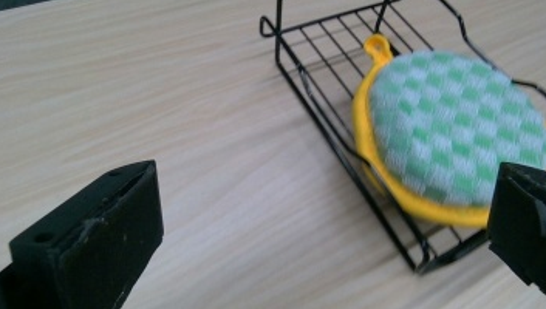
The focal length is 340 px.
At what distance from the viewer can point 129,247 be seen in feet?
0.26

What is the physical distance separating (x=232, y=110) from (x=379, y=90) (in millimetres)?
116

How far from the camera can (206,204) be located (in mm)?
226

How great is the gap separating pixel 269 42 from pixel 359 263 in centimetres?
20.3

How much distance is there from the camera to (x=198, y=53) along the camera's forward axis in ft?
0.96

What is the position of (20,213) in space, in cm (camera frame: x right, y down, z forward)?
(-15.8, 3.8, 22.0)

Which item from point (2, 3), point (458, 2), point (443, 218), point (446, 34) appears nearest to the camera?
point (443, 218)

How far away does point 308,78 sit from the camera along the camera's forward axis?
0.28m

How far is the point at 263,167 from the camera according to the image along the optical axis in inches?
9.46

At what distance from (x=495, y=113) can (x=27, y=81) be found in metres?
0.34

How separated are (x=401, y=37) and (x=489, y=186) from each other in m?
0.18

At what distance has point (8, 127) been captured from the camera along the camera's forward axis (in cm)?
25.2

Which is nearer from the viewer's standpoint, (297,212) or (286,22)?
(297,212)

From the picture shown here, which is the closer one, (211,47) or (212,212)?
(212,212)

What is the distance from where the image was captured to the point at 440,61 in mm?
207

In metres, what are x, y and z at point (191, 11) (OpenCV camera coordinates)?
(-0.077, -0.135, 0.320)

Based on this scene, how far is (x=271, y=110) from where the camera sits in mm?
265

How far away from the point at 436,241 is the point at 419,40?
7.69 inches

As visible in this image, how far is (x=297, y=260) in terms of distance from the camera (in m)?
0.21

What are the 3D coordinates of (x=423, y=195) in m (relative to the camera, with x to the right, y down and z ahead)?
(0.081, 0.022, 0.175)

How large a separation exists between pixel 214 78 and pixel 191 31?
0.06 meters

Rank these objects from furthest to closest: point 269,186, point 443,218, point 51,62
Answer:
point 51,62 → point 269,186 → point 443,218

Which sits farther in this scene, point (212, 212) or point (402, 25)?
point (402, 25)
